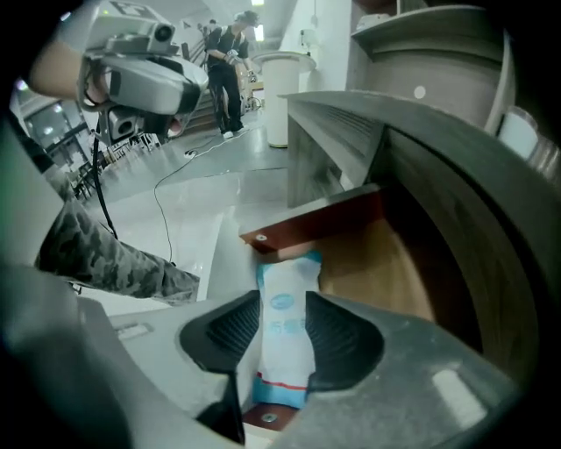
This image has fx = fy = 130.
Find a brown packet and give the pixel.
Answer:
Brown packet not visible.
At which pixel can you see the wooden drawer, and how far away, in centimetres?
Answer:
385,262, 12.0 cm
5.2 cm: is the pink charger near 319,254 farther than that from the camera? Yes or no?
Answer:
No pink charger visible.
Which is farther from the spot the photo was taken from, the spot at pixel 203,187 or the spot at pixel 226,209?
Answer:
The spot at pixel 226,209.
